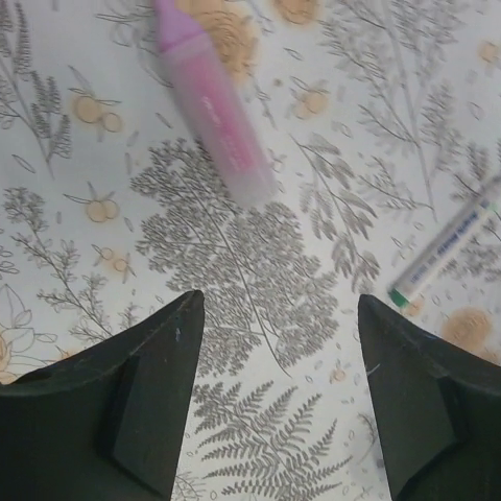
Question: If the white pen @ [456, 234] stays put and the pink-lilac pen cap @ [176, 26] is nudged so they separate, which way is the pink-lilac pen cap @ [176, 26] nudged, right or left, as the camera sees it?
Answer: left

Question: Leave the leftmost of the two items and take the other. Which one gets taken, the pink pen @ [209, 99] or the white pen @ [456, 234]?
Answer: the white pen

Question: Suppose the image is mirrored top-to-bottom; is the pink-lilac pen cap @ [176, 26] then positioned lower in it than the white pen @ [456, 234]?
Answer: yes

